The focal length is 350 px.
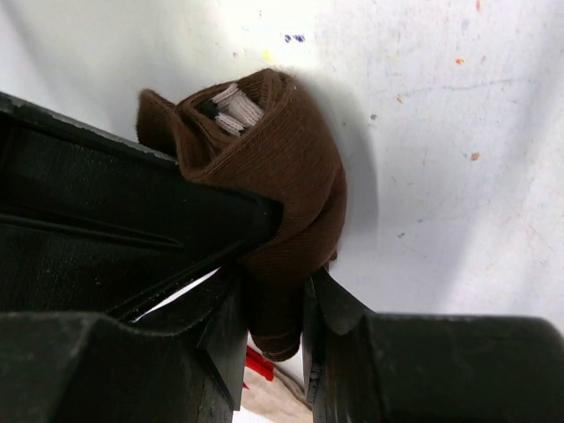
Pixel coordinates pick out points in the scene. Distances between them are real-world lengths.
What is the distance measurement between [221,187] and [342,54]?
0.168ft

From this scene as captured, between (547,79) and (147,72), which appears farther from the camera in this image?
(147,72)

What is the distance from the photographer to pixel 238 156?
8.8 centimetres

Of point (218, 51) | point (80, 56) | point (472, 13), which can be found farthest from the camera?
point (80, 56)

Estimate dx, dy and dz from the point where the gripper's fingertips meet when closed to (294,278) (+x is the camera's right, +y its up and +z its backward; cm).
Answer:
(0.7, -0.4, 3.9)

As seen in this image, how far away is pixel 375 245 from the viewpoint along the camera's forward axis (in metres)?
0.14

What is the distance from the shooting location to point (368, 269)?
0.15 meters

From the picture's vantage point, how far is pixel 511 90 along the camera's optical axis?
0.284ft

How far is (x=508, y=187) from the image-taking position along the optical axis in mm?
102

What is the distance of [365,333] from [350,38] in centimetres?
8.5

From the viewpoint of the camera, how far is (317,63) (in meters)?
0.10

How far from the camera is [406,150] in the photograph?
0.11 m

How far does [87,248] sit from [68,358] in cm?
6.3

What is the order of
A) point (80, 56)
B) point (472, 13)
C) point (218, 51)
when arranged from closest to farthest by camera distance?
point (472, 13) → point (218, 51) → point (80, 56)

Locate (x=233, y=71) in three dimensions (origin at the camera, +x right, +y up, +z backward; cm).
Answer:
(-1.9, 4.7, -11.7)

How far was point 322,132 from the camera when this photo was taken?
9.8cm

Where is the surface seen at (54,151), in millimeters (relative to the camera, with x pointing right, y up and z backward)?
(-54, 14, -79)

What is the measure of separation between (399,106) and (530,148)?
1.44 inches

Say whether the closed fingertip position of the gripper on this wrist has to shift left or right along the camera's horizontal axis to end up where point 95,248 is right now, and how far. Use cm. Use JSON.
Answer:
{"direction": "left", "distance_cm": 4.5}

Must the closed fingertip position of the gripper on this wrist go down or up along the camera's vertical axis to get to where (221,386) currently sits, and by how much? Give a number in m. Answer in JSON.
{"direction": "down", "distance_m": 0.024}

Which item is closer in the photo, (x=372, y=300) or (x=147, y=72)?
(x=147, y=72)

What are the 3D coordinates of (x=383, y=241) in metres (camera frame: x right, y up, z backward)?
(0.037, -0.012, -0.134)

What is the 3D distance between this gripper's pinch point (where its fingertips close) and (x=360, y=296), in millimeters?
45

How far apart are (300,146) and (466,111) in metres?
0.05

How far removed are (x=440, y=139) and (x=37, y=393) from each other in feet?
0.34

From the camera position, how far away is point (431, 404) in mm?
29

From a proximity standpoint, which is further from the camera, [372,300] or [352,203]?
[372,300]
